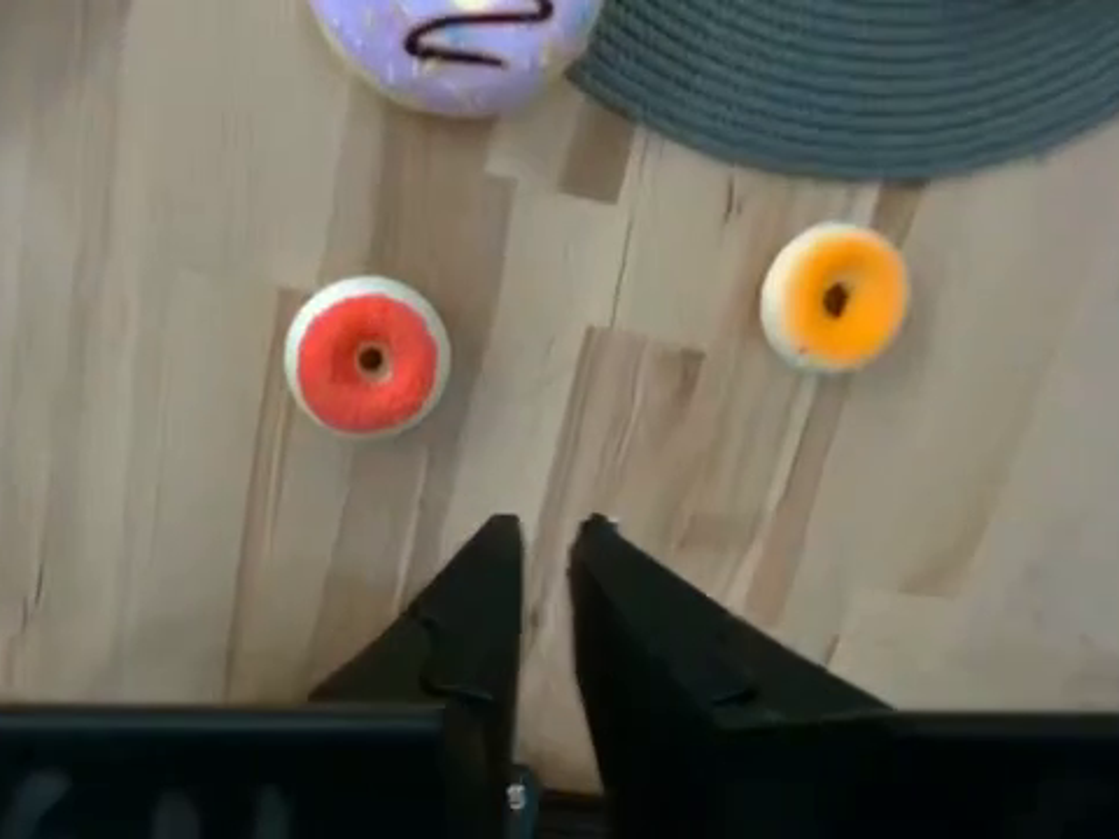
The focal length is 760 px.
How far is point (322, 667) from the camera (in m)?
0.278
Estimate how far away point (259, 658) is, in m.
0.274
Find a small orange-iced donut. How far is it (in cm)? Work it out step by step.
Location: (838, 276)
Edges: (761, 298), (908, 298)
Size in pixels = 908 - 761 = 147 px
Actual size: about 4.9 cm
Depth = focal length * actual size / size in pixels = 760 * 4.9 / 147 = 25.3 cm
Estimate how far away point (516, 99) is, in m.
0.215
